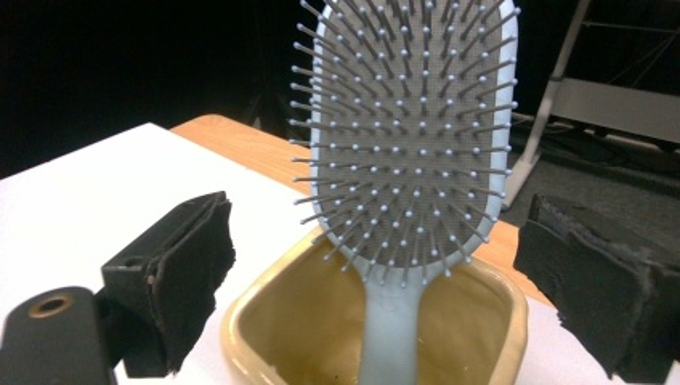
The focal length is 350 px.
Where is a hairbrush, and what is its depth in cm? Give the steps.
Location: (409, 137)
Endpoints: (313, 192), (502, 192)
Span in pixels = 502 - 313 = 189 px
Real span ≈ 5.2 cm
Distance from the camera = focal length · real span / span in pixels = 350 · 5.2 / 189 = 9.6 cm
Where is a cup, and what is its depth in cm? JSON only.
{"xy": [265, 313], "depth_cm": 12.7}
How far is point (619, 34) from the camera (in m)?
1.229
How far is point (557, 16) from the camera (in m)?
1.289
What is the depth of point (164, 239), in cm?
6.9
